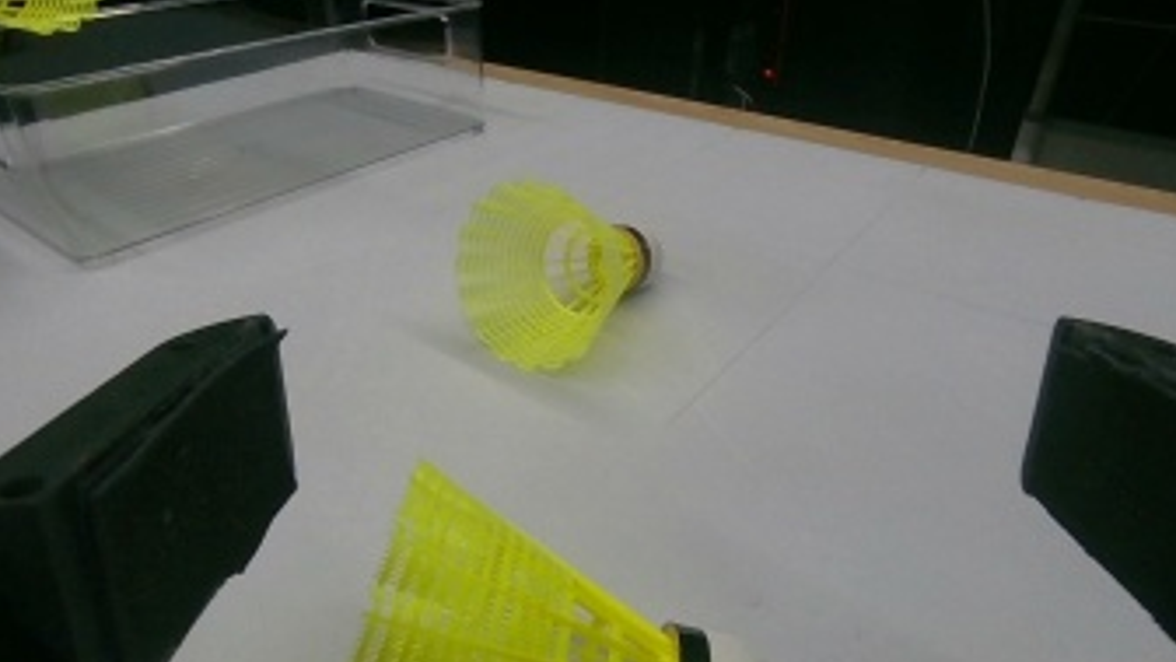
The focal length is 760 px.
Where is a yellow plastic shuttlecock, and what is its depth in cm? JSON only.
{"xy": [551, 264], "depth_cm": 30.0}
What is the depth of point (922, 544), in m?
0.200
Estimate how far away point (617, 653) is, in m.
0.135
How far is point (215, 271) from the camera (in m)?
0.324
